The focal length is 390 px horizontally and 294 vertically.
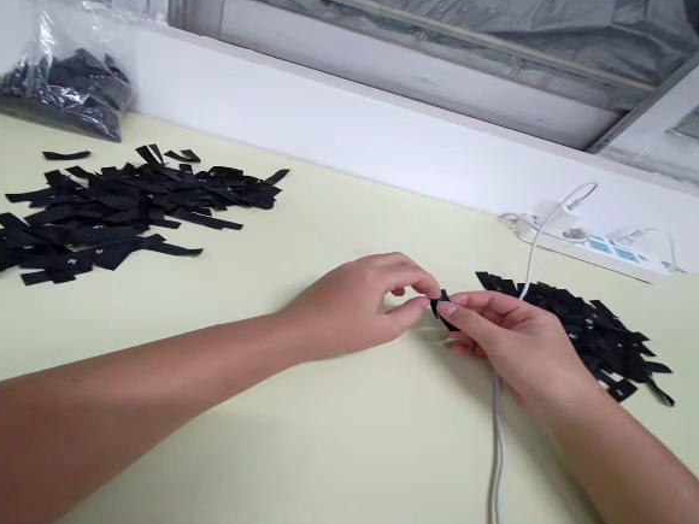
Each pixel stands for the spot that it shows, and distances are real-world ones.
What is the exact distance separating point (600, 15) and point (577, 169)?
1.188ft

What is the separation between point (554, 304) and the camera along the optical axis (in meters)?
0.45

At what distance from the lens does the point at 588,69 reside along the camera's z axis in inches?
27.43

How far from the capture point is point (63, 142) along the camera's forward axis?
1.383 feet

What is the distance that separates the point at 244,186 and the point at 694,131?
25.43 inches

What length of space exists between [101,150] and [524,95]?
2.011 feet

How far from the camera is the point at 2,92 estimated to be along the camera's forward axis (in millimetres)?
410

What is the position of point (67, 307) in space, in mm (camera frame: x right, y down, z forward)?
(-200, 43, 260)

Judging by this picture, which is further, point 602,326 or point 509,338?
point 602,326

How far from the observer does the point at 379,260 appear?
30.6 cm

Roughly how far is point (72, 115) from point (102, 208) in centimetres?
22.6

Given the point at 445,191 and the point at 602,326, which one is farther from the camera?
the point at 445,191

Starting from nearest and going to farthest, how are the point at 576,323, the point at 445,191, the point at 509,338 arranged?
the point at 509,338 → the point at 576,323 → the point at 445,191

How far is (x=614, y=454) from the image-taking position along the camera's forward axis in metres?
0.26

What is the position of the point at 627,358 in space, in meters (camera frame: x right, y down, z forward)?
(0.289, 0.133, 0.438)

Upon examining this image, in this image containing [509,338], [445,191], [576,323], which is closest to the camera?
[509,338]

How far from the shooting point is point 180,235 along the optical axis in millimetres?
366

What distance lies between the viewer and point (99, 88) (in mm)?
452

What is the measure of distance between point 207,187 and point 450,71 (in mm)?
443

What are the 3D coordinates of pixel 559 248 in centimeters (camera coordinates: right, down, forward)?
(31.3, -2.8, 60.7)

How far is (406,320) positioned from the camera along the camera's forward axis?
30.1cm

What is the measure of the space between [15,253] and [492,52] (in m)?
0.81
